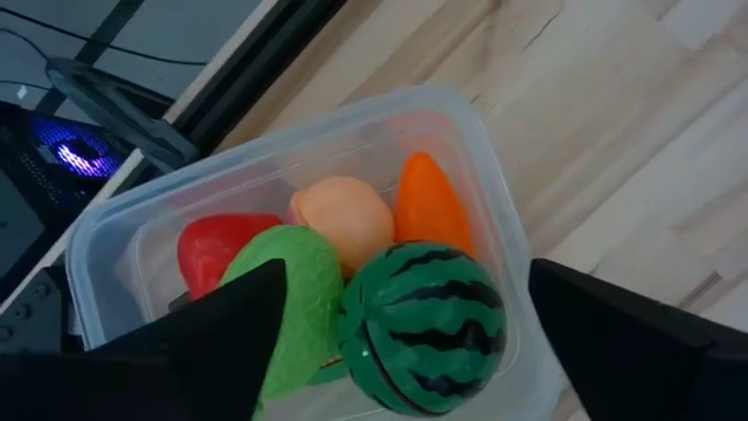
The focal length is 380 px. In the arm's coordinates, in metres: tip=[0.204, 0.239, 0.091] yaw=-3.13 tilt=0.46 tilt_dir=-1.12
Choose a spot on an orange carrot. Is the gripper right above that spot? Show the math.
Orange carrot: pixel (431, 205)
Spot straight below the gripper: (416, 276)
Gap right in the picture ~ 0.001 m
Gap up in the picture ~ 0.028 m
Picture right, in the arm's axes = (cos(yaw), sin(yaw)) = (cos(-3.13), sin(-3.13)) = (-1.000, -0.012)
Picture up, in the arm's axes = (-sin(yaw), cos(yaw)) = (0.012, -1.000)
Move = gap right * picture right + gap up * picture up = 0.001 * (-1.000, -0.012) + 0.028 * (0.012, -1.000) = (-0.001, -0.028) m
Goal = tip + move = (0.204, 0.239) + (-0.001, -0.028) = (0.203, 0.211) m
Length of the move = sqrt((-0.001)**2 + (-0.028)**2) = 0.028 m
Lined up (within 0.02 m)? 0.028 >= 0.02, so no
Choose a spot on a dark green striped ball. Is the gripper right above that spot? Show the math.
Dark green striped ball: pixel (427, 328)
Spot straight below the gripper: (416, 276)
Gap right in the picture ~ 0.004 m
Gap up in the picture ~ -0.015 m
Picture right, in the arm's axes = (cos(yaw), sin(yaw)) = (cos(-3.13), sin(-3.13)) = (-1.000, -0.012)
Picture up, in the arm's axes = (-sin(yaw), cos(yaw)) = (0.012, -1.000)
Move = gap right * picture right + gap up * picture up = 0.004 * (-1.000, -0.012) + (-0.015) * (0.012, -1.000) = (-0.004, 0.015) m
Goal = tip + move = (0.204, 0.239) + (-0.004, 0.015) = (0.200, 0.254) m
Length of the move = sqrt((-0.004)**2 + 0.015**2) = 0.016 m
Lined up (within 0.02 m)? 0.016 < 0.02, so yes
